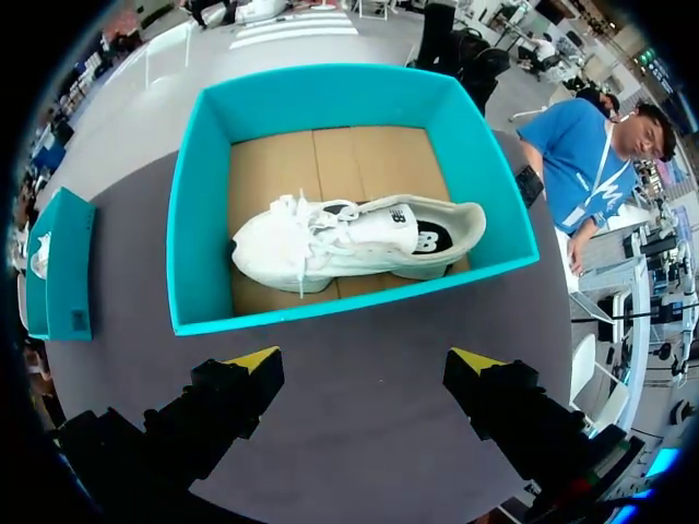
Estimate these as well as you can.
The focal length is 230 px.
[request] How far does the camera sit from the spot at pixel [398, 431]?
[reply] 0.281 m
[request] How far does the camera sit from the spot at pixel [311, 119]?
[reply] 0.305 m
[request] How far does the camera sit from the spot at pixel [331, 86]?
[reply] 0.245 m
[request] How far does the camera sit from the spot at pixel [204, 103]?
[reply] 0.180 m
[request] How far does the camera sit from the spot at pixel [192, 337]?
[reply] 0.252 m
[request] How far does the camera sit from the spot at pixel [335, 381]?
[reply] 0.281 m
